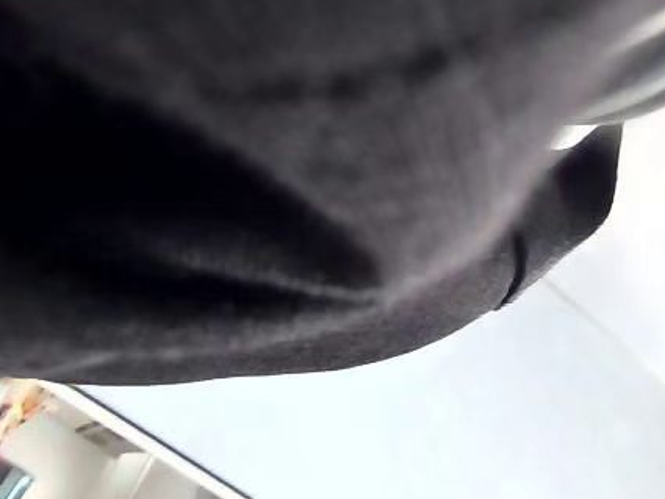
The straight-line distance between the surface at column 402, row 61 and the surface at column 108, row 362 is 76 mm.
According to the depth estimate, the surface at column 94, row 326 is 80 mm from the camera.
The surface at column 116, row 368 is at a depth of 93 mm.
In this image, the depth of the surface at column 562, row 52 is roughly 87 mm.
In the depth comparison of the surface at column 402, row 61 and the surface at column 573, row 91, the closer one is the surface at column 402, row 61.
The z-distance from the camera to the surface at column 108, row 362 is 88 mm.
